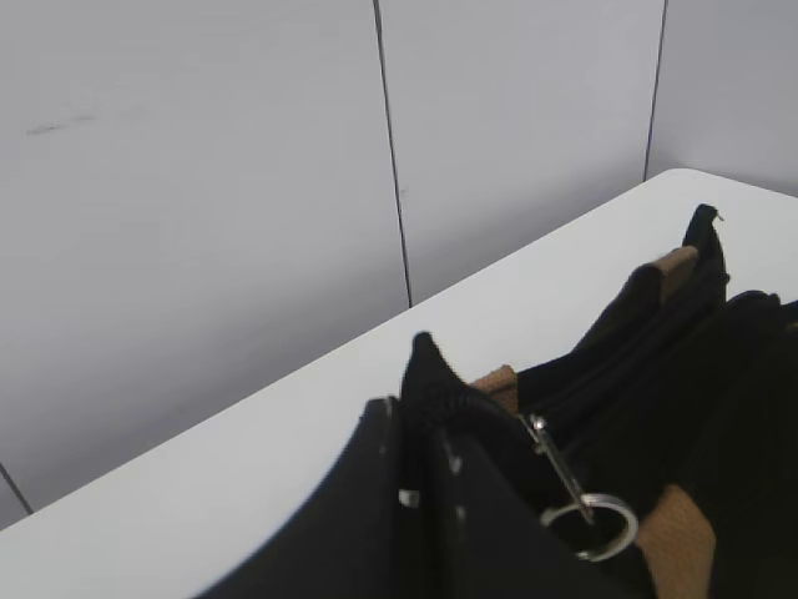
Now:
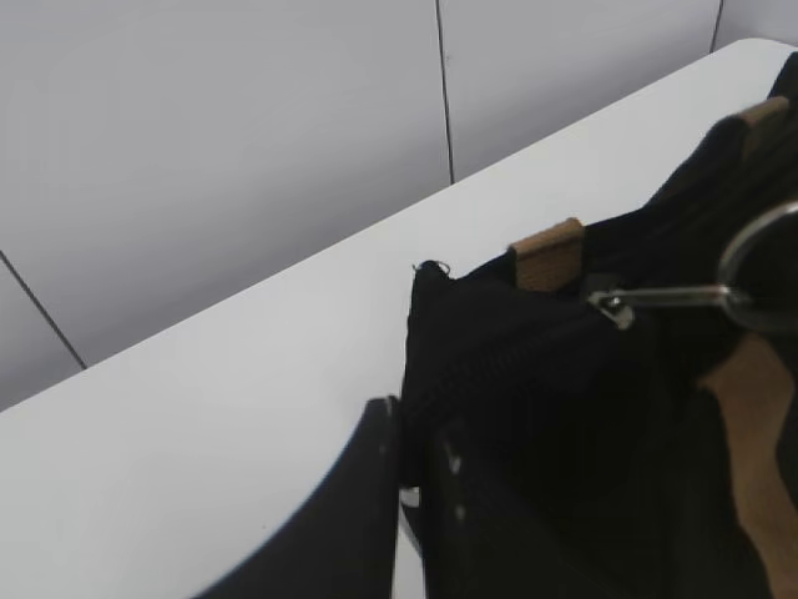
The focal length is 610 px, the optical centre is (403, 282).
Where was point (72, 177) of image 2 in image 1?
[33, 315]
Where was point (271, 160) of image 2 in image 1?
[233, 290]
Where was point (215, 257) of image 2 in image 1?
[173, 387]
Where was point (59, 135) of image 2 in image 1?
[22, 275]
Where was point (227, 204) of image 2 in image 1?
[188, 333]
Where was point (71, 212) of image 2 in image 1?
[29, 349]
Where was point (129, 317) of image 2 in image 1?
[81, 453]
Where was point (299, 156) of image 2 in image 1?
[261, 285]
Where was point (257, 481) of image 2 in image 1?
out of view
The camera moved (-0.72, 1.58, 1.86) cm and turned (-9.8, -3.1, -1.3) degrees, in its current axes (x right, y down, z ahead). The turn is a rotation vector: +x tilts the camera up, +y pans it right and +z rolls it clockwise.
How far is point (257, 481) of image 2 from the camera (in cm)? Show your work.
Same point in image 1: out of view, so can't triangulate
Depth by eye ≈ 34.1 cm
